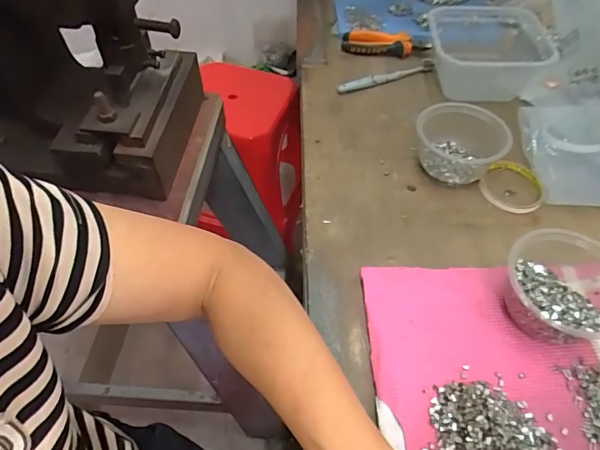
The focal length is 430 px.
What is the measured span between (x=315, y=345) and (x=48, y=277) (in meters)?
0.173

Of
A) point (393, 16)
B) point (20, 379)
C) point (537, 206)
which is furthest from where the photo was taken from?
point (393, 16)

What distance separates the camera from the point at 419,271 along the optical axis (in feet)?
1.505

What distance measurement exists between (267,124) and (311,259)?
0.595m

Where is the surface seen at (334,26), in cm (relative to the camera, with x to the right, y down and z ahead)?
(6.3, -35.1, 79.4)

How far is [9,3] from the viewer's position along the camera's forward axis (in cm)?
45.8

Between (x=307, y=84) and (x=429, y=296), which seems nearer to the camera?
(x=429, y=296)

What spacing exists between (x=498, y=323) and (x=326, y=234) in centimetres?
20.8

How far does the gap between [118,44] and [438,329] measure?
47.7 cm

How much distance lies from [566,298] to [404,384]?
0.573 ft

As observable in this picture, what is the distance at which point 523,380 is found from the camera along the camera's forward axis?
38.2 centimetres

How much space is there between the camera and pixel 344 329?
0.429 m

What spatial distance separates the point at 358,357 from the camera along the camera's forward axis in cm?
40.8

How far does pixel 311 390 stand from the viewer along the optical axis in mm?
283

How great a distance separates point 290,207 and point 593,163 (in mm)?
799

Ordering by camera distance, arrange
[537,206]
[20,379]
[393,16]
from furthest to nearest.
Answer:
[393,16] > [537,206] > [20,379]

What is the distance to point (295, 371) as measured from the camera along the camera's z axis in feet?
0.950

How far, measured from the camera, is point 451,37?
2.472 ft

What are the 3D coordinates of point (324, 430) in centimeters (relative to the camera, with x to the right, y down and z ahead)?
(1.6, 13.2, 26.9)

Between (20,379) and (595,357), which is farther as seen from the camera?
(595,357)

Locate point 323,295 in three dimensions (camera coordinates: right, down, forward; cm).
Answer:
(2.6, 7.7, 45.9)

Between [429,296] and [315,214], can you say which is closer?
[429,296]

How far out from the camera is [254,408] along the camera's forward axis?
0.883m
